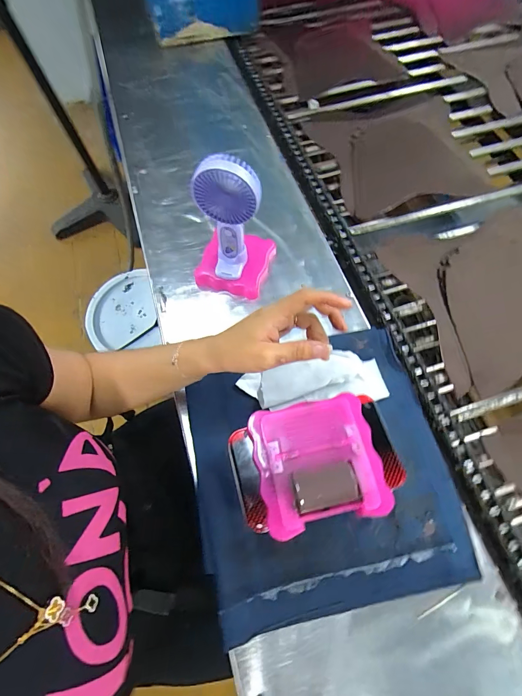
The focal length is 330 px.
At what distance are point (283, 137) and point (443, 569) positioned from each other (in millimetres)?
757

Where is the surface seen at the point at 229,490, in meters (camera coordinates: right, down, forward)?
(-0.037, 0.170, 0.394)

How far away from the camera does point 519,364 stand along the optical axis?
0.481m

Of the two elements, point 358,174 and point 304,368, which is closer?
point 304,368

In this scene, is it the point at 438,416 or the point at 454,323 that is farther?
the point at 454,323

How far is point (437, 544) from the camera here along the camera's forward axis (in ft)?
1.214

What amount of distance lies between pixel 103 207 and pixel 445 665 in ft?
5.595

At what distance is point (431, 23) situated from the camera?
0.876 metres

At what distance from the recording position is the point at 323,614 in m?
0.352

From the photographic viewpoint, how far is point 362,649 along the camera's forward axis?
0.345 m

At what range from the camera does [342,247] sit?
57.6 centimetres

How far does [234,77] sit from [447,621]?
3.257ft

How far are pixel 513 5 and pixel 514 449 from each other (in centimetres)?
120.9

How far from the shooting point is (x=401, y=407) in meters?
0.425

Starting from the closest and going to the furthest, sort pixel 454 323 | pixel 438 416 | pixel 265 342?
pixel 265 342 < pixel 438 416 < pixel 454 323

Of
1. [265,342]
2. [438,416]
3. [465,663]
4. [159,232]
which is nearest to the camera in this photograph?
[265,342]

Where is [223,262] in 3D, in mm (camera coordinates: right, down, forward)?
(-57, -129, 498)

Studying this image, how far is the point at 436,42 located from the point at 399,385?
0.915 meters

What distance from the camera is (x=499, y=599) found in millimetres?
354

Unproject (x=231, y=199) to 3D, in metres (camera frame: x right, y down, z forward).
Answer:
(-0.035, -0.176, 0.392)

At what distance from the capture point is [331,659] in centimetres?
34.2

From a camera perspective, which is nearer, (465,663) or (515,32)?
(465,663)

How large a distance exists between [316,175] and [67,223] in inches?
52.18
